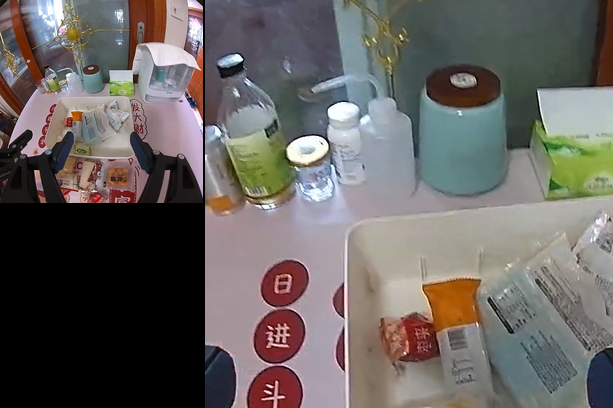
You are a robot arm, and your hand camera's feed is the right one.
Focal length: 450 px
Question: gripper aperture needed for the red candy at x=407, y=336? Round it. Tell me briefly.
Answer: Around 5 cm, I'd say.

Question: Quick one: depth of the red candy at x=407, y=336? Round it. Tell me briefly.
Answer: Approximately 38 cm.

